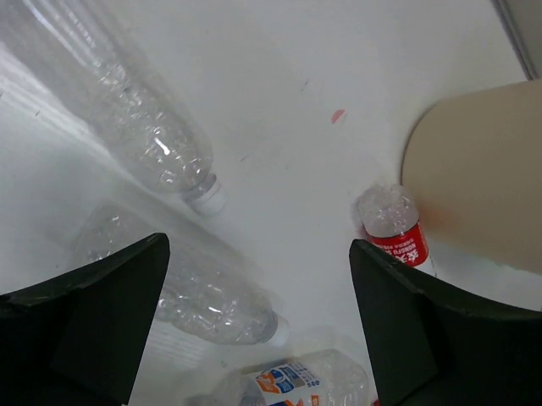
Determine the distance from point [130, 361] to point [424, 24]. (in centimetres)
48.8 cm
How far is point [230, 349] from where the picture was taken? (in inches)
13.5 in
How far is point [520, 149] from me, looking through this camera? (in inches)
12.2 in
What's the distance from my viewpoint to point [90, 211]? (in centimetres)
25.9 cm
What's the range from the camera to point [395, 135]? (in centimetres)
42.3 cm
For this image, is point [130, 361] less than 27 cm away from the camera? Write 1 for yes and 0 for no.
1
